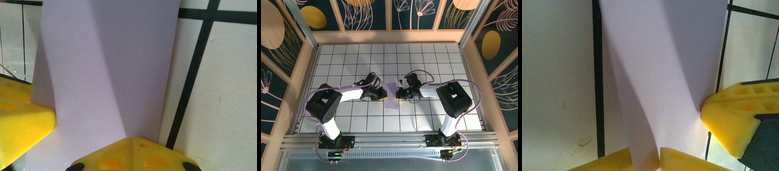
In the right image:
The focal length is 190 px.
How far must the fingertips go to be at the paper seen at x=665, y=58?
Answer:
Approximately 5.3 cm.
